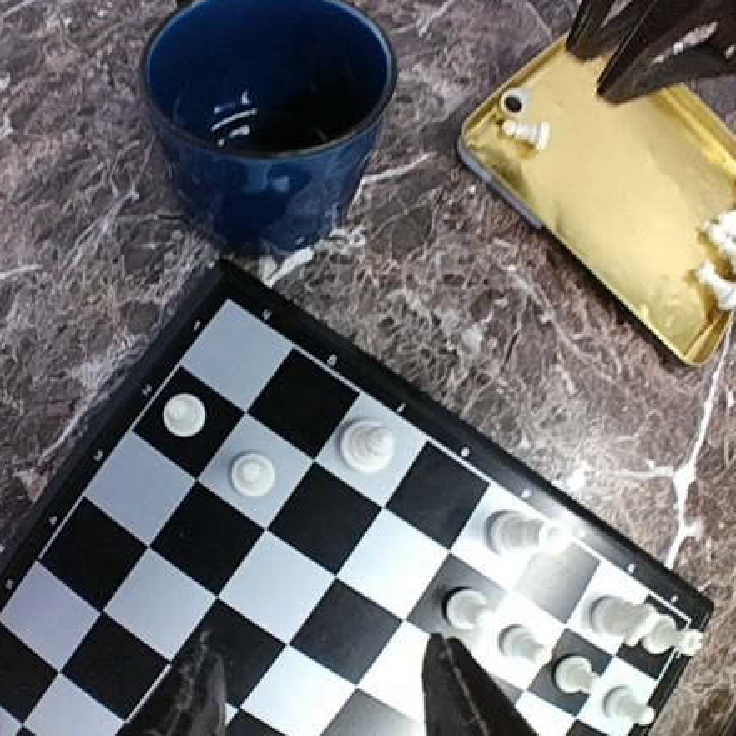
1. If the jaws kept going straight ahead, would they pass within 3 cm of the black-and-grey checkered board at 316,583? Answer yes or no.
No.
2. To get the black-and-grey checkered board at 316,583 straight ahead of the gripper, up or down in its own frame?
Down.
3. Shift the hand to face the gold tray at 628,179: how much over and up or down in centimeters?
Right by 17.4 cm and up by 7.0 cm.
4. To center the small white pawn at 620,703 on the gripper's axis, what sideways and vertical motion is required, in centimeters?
Right by 12.9 cm and down by 12.2 cm.
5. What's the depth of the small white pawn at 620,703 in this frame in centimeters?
About 19.0 cm.
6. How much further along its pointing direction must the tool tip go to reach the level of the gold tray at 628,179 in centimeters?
About 23.3 cm.
